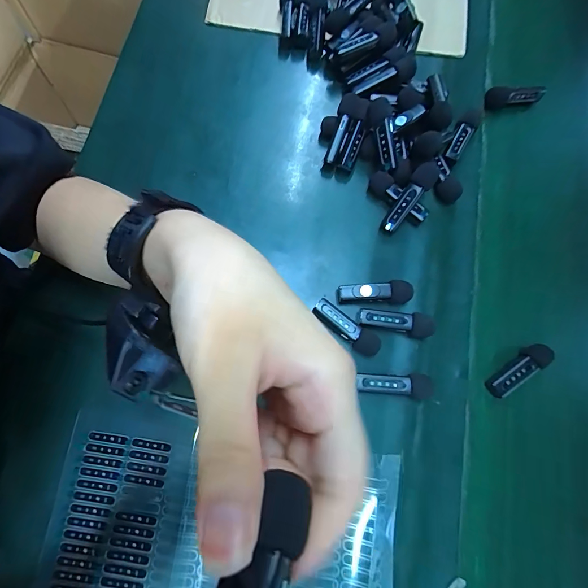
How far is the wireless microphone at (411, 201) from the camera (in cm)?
30.6
